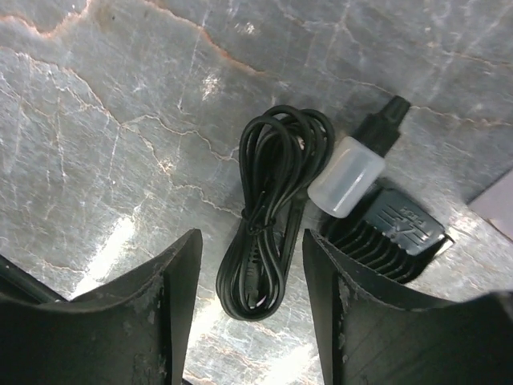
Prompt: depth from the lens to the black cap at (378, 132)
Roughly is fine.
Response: around 13cm

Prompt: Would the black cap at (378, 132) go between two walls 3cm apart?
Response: yes

